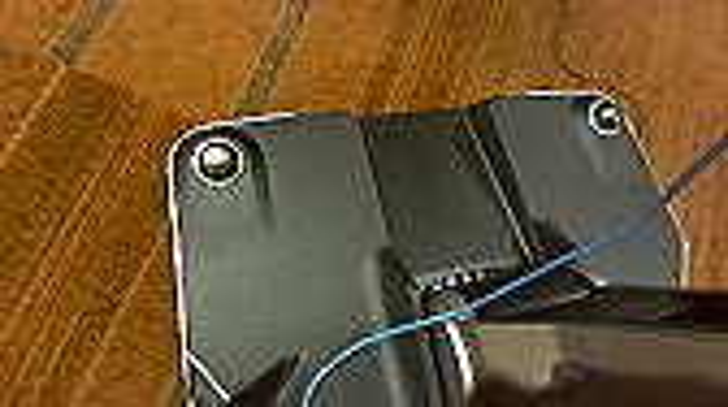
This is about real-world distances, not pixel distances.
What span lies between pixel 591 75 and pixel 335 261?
894mm

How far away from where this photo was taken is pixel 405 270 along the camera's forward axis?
43.1 cm

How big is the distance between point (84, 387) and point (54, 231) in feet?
0.818

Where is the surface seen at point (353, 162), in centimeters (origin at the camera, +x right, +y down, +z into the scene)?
(-1.3, -5.0, 46.8)

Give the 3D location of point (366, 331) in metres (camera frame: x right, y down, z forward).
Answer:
(0.002, 0.130, 0.401)

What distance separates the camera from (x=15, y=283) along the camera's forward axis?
0.587 metres

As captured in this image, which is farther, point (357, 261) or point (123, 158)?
point (123, 158)

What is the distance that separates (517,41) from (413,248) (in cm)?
70.5

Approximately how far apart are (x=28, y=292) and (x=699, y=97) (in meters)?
1.504

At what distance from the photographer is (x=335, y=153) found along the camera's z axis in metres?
0.468

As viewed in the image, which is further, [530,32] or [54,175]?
[530,32]

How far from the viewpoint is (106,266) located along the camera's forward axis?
0.652 metres

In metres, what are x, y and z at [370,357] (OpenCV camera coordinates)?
(0.007, 0.154, 0.393)

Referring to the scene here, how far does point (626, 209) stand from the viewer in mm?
548

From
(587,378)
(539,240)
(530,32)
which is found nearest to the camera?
(587,378)

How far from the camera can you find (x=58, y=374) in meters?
0.583

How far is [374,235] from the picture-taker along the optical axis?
1.445 ft

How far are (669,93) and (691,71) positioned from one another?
0.111 m

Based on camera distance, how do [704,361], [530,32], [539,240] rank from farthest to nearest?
1. [530,32]
2. [539,240]
3. [704,361]

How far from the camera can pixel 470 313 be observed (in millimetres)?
339

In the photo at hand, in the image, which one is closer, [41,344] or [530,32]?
[41,344]

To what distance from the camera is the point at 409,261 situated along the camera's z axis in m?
0.465

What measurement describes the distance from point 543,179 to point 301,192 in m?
0.324
